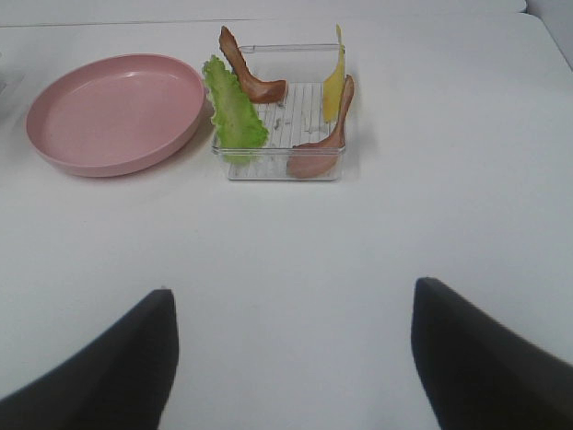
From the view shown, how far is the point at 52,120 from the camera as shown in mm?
547

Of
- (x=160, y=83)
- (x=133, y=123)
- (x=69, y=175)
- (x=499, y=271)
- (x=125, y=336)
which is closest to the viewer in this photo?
(x=125, y=336)

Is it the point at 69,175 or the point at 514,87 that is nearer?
the point at 69,175

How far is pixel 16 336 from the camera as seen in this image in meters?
0.39

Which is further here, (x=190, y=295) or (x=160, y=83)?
(x=160, y=83)

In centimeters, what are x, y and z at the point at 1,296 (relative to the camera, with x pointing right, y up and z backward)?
(-25.0, -7.2, -41.1)

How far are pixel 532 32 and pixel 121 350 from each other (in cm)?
69.4

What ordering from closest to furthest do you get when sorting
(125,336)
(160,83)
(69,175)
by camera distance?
(125,336)
(69,175)
(160,83)

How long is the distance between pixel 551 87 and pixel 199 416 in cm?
51.7

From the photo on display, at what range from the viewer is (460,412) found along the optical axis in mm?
96

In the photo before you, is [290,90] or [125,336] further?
[290,90]

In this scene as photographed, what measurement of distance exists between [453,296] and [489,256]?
329mm

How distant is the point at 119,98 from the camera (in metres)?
0.58

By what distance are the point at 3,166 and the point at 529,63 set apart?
635mm

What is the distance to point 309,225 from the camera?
1.441ft

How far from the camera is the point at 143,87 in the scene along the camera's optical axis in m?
0.59

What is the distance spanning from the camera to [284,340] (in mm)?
369

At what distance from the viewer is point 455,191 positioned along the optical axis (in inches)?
17.85

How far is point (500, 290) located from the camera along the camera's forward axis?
0.38m

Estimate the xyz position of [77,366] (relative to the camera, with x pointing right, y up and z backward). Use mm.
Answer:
(-37, -27, -83)

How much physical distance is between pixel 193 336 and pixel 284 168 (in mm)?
186

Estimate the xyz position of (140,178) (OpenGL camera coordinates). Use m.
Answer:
(-0.156, 0.040, -0.492)

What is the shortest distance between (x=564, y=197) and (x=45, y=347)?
1.564ft
